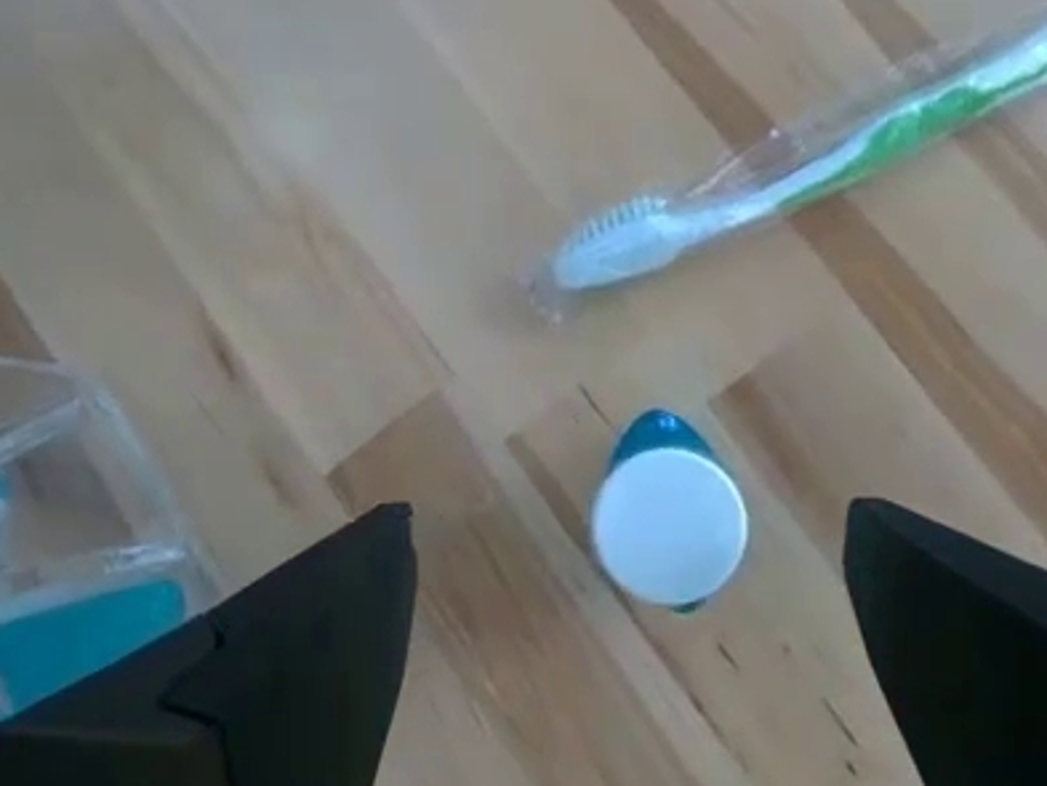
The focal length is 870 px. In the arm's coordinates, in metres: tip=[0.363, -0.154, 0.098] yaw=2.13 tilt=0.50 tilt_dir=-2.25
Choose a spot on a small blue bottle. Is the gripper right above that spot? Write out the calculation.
Small blue bottle: pixel (667, 526)
Where the gripper would land: (656, 525)
Error right in the image ≈ 0.001 m
Error up in the image ≈ 0.000 m
Image right, in the arm's axes = (cos(yaw), sin(yaw)) = (cos(2.13), sin(2.13)) = (-0.531, 0.848)
Image up, in the arm's axes = (-sin(yaw), cos(yaw)) = (-0.848, -0.531)
Move = error right × image right + error up × image up = 0.001 × (-0.531, 0.848) + 0.000 × (-0.848, -0.531) = (-0.001, 0.001) m
New position = tip + move = (0.363, -0.154) + (-0.001, 0.001) = (0.362, -0.153) m
Length of the move = √((-0.001)² + 0.001²) = 0.001 m
Lined up (within 0.02 m)? 0.001 < 0.02, so yes
